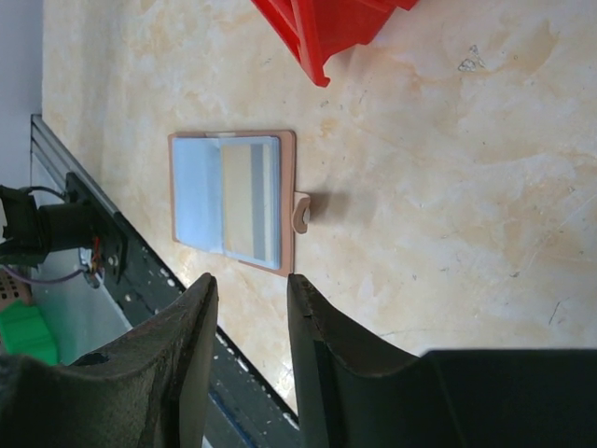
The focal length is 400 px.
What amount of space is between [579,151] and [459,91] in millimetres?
58

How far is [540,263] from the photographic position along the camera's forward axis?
18.8 cm

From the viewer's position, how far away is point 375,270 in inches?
9.72

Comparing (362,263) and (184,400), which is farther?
(362,263)

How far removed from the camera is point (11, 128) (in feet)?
2.196

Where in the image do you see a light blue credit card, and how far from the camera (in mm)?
(197, 191), 343 mm

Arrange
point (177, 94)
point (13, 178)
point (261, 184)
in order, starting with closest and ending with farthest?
point (261, 184) → point (177, 94) → point (13, 178)

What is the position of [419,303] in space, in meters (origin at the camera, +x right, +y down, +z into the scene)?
(0.067, 0.045, 0.231)

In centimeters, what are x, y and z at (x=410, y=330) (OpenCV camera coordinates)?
(6.4, 6.1, 23.7)

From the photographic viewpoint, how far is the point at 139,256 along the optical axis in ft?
1.503

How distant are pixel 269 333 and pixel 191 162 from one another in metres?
0.158

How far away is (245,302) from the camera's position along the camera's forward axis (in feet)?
1.103

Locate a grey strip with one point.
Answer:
[258,201]

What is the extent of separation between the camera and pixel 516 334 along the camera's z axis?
0.652 ft

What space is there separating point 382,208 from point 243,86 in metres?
0.146

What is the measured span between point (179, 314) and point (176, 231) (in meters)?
0.291

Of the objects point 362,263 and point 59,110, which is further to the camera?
point 59,110

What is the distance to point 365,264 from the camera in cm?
25.1

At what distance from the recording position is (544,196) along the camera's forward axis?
0.604 feet
